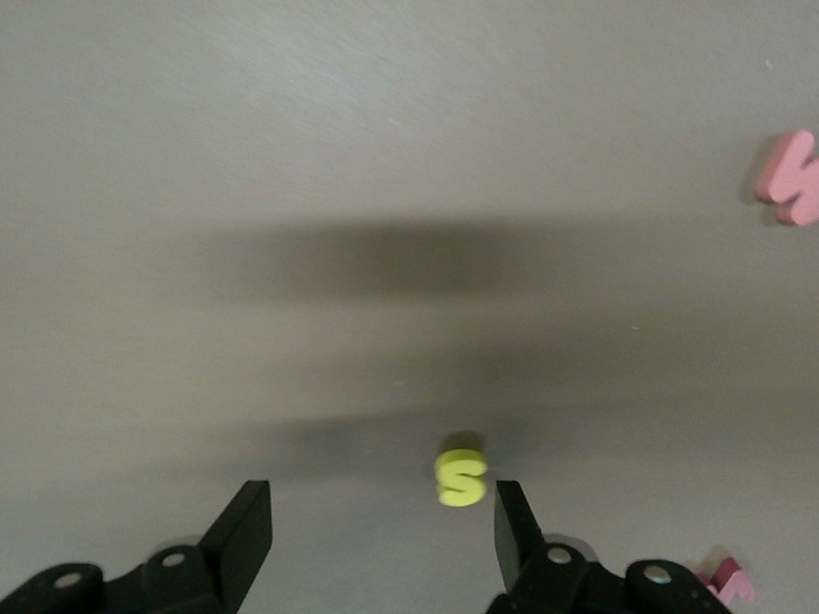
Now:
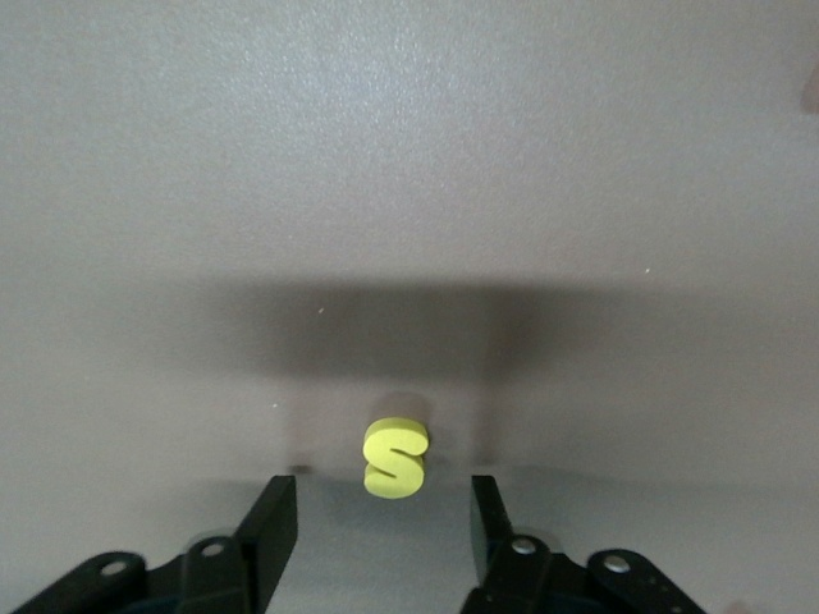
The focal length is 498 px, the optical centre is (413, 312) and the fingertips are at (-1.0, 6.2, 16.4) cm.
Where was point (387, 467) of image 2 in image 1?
[455, 485]
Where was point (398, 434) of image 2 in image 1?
[463, 463]
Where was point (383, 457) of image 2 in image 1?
[452, 479]
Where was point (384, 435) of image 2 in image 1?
[453, 465]
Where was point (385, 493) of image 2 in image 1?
[453, 502]
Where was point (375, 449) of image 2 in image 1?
[446, 474]
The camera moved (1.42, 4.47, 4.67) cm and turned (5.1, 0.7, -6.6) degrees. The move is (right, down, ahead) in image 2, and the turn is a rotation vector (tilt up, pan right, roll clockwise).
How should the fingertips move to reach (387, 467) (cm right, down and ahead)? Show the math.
Same point in image 1: (455, 485)
Lens distortion: small
With the camera's turn undone = (455, 485) rotated by (-5.1, -0.7, 6.6) degrees = (427, 540)
Shift in y = 540 − 467 = 73 px
Pixels from centre = 540 − 312 = 228 px
Depth = (focal length × move down − pixels from centre × move ahead) ÷ shift = (498 × 4.47 − 228 × 4.67) ÷ 73 = (2226.06 − 1064.76) ÷ 73 = 1161.3 ÷ 73 = 15.9 cm
Right of the camera = (x − centre x) × depth ÷ focal length = (387 − 413) × 15.9 ÷ 498 = -0.8 cm
Down from the camera = (y − centre y) × depth ÷ focal length = (467 − 312) × 15.9 ÷ 498 = 4.9 cm
Offset = (right, down, depth) − fingertips = (-0.8, 4.9, 15.9) − (-1.0, 6.2, 16.4) = (0.2, -1.3, -0.5) cm
Would closing now pinch that exact spot? maybe
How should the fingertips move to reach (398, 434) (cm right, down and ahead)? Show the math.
Same point in image 1: (463, 463)
Lens distortion: small
With the camera's turn undone = (463, 463) rotated by (-5.1, -0.7, 6.6) degrees = (438, 517)
Shift in y = 517 − 434 = 83 px
Pixels from centre = 517 − 312 = 205 px
Depth = (focal length × move down − pixels from centre × move ahead) ÷ shift = (498 × 4.47 − 205 × 4.67) ÷ 83 = (2226.06 − 957.35) ÷ 83 = 1268.71 ÷ 83 = 15.3 cm
Right of the camera = (x − centre x) × depth ÷ focal length = (398 − 413) × 15.3 ÷ 498 = -0.5 cm
Down from the camera = (y − centre y) × depth ÷ focal length = (434 − 312) × 15.3 ÷ 498 = 3.7 cm
Offset = (right, down, depth) − fingertips = (-0.5, 3.7, 15.3) − (-1.0, 6.2, 16.4) = (0.5, -2.5, -1.1) cm
Would closing now pinch that exact spot? no
